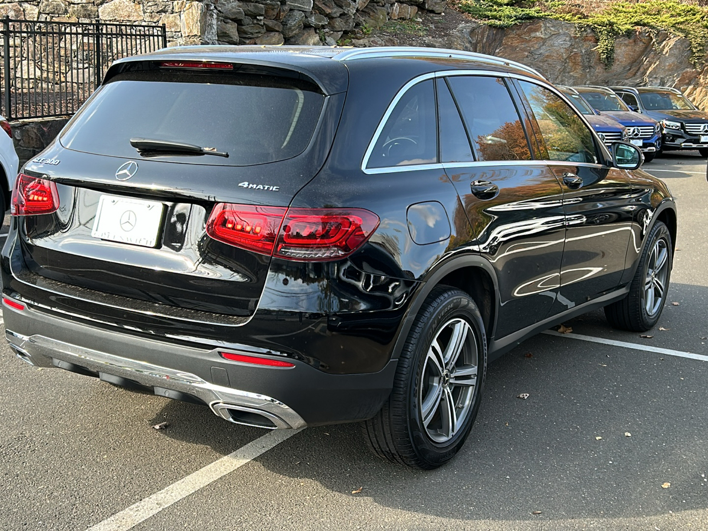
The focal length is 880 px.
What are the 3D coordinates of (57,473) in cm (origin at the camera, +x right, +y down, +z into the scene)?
(-125, 88, 369)

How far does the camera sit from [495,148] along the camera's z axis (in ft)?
14.3

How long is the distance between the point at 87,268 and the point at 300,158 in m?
0.99

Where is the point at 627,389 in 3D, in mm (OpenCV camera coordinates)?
(1548, 700, 4983)

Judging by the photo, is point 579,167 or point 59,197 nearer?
point 59,197

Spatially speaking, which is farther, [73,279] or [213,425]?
[213,425]

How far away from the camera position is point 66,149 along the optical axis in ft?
12.5

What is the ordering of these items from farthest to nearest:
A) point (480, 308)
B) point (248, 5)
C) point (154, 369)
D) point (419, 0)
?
point (419, 0)
point (248, 5)
point (480, 308)
point (154, 369)

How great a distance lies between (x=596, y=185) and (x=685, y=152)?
19.8 meters

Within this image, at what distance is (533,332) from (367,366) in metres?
1.65

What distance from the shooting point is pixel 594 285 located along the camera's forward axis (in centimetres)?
530

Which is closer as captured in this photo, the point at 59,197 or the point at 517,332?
the point at 59,197

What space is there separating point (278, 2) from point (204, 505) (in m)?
16.2

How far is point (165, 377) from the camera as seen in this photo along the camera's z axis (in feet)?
11.0

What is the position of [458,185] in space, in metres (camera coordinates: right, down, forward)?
(0.47, -0.36, 3.95)

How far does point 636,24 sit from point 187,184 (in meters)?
29.3

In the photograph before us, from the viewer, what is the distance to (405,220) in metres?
3.53

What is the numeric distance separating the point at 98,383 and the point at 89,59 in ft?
38.2

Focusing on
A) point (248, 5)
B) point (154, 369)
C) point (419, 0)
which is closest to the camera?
point (154, 369)

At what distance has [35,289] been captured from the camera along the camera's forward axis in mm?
3711

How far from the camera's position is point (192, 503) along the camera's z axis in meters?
3.49

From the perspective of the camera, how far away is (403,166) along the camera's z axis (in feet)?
12.2

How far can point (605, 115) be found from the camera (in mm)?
18547
